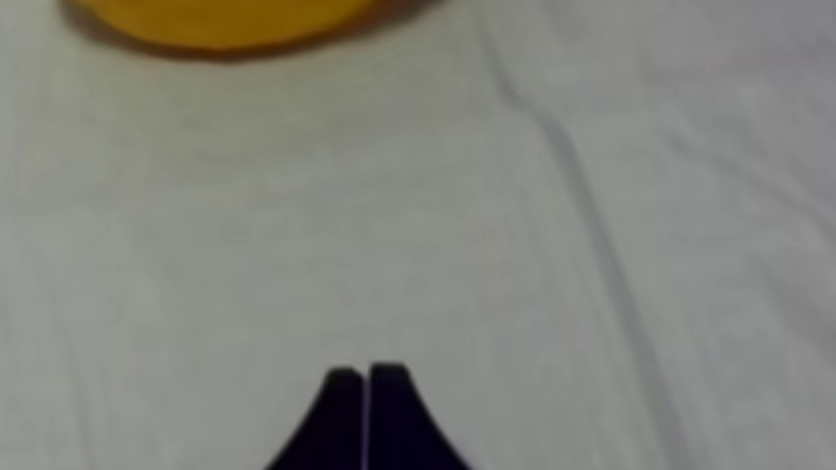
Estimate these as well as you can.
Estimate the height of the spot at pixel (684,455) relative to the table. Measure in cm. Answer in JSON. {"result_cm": 0.0}
